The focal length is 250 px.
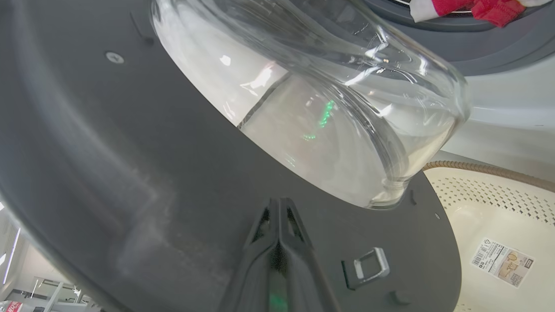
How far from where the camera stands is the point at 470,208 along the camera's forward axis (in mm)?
493

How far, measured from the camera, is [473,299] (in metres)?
0.428

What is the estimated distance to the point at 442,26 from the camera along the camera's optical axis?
31.9 cm

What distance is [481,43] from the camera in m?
0.288

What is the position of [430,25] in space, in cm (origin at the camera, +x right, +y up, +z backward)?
(20.1, 17.3, -33.0)

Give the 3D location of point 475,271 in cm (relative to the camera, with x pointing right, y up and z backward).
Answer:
(36.3, -21.3, -44.7)

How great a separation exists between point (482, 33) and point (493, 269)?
1.297 feet

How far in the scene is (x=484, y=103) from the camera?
0.974 ft

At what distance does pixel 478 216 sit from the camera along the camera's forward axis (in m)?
0.482

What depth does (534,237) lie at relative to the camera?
15.63 inches

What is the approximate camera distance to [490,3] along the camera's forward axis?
27.2 centimetres

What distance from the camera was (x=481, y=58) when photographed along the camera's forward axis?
282 mm

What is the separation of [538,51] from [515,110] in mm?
63

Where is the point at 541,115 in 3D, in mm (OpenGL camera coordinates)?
(269, 42, -249)
